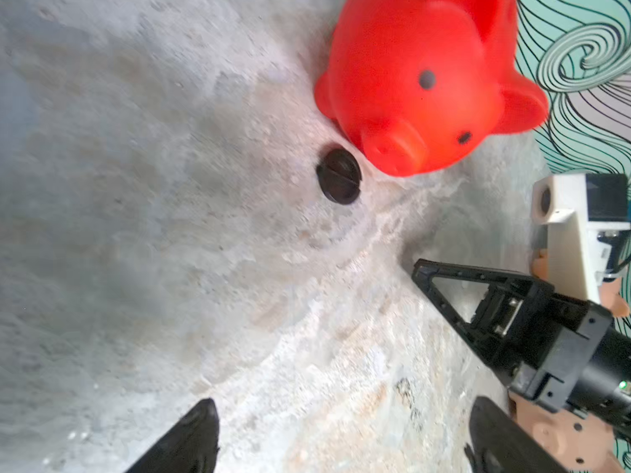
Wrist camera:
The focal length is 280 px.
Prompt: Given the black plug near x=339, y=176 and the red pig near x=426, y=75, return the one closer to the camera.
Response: red pig

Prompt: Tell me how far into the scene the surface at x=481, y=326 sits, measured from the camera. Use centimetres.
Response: 19.9

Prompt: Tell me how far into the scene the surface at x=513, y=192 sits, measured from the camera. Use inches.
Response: 15.9

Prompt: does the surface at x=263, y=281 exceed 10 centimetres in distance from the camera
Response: yes

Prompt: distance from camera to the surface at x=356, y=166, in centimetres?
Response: 19.8

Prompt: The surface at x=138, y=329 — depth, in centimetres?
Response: 12.7

